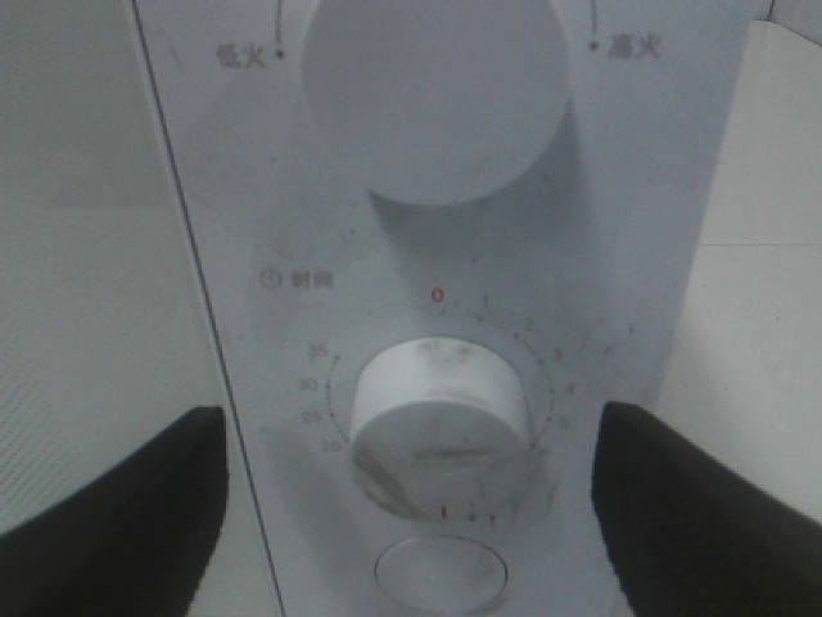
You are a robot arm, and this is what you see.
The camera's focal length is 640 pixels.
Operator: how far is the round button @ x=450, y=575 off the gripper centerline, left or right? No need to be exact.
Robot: Right by 0.01 m
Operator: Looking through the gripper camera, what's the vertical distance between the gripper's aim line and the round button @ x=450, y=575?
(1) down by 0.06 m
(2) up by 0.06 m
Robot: (1) down by 0.06 m
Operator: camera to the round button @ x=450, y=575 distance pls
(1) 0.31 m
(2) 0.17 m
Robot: (2) 0.17 m
